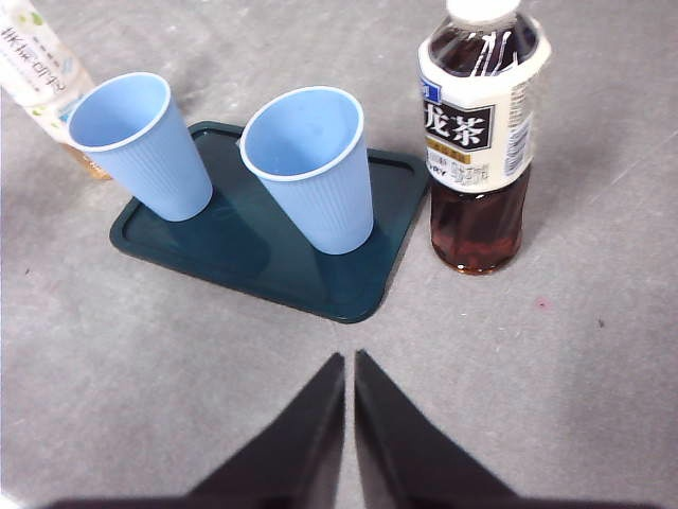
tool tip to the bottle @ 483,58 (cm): 16
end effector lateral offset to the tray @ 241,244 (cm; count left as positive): 9
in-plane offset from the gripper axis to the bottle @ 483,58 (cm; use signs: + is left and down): -6, -8
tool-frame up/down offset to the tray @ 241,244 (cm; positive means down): 7
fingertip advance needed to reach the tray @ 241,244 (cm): 28
